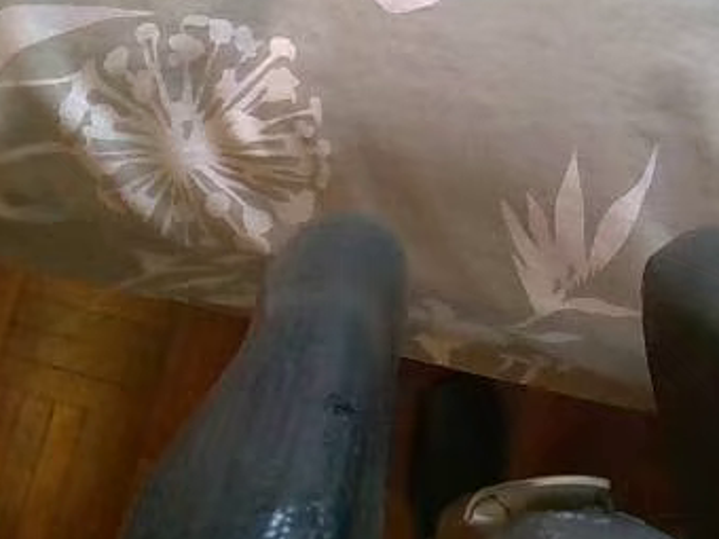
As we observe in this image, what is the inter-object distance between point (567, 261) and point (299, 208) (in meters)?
0.083

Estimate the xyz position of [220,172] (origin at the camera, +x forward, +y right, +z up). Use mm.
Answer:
(260, -41, 29)

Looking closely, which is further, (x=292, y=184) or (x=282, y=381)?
(x=292, y=184)

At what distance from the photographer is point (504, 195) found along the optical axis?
247 millimetres

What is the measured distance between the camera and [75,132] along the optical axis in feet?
0.849

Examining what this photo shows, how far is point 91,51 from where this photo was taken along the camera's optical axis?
0.252m

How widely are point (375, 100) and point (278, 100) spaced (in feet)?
0.094

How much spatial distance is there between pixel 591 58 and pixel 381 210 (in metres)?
0.076

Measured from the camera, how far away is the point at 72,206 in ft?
0.905

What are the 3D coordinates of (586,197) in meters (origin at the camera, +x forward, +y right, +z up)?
(0.243, 0.066, 0.021)

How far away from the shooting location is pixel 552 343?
0.275 m

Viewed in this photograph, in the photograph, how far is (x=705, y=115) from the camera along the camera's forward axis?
234 millimetres

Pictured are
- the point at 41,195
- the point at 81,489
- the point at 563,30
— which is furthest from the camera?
the point at 81,489

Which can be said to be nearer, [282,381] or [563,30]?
[282,381]

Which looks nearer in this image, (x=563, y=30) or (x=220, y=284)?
(x=563, y=30)

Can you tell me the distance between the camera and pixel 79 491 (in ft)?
2.401

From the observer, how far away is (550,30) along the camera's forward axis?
0.779 ft

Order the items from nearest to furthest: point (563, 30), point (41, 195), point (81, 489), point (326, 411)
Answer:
point (326, 411), point (563, 30), point (41, 195), point (81, 489)

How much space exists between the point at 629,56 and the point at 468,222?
0.068 meters

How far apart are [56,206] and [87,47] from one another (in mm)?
54

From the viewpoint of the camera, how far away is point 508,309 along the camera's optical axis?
26.8cm

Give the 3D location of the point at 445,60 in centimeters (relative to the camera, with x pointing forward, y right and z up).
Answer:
(24.1, 2.5, 6.0)

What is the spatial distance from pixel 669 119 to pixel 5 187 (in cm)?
20.2
